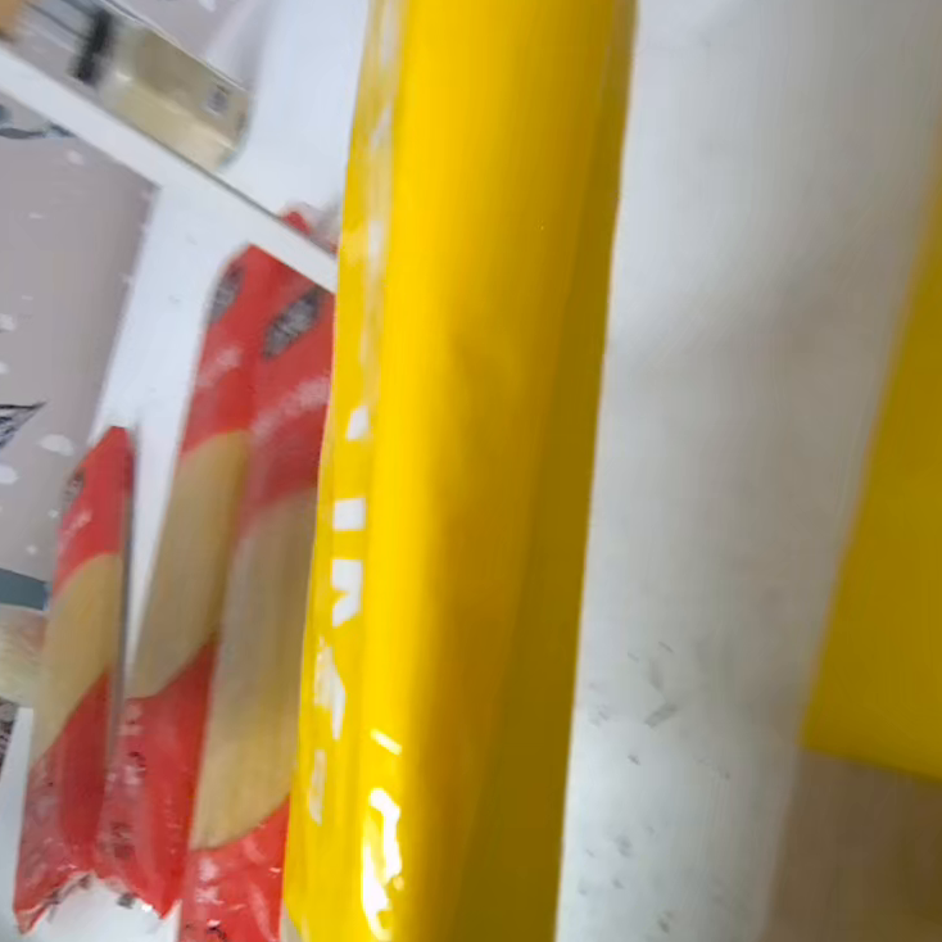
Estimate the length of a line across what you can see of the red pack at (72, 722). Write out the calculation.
True size ≈ 28.6 cm
Edge pixels: (51, 907), (106, 433)
Apparent size = √((106 − 51)² + (907 − 433)²) = 477 px
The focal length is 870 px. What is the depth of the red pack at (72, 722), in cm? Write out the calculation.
Distance = focal length × true size / apparent size = 870 × 28.6 / 477 = 52.2 cm
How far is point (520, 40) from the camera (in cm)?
7.0
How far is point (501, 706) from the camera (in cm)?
7.6
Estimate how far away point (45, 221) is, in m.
0.764
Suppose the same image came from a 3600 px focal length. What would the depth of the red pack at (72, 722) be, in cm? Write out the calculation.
Distance = focal length × true size / apparent size = 3600 × 28.6 / 477 = 215.8 cm
